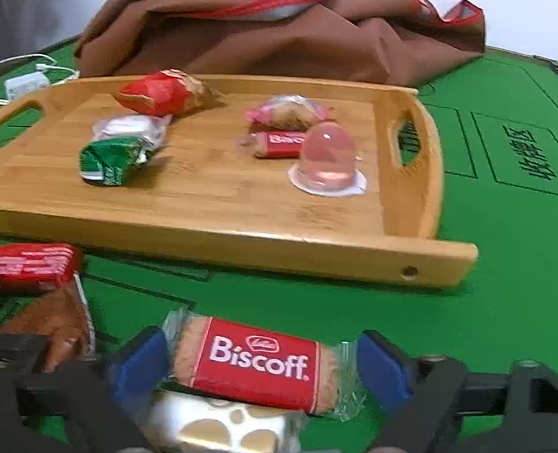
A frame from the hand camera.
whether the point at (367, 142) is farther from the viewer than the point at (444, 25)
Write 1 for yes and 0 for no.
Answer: 0
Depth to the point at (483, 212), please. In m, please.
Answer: I'd estimate 0.27 m.
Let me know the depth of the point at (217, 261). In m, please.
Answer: Approximately 0.21 m.
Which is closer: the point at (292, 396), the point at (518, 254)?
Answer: I'd say the point at (292, 396).
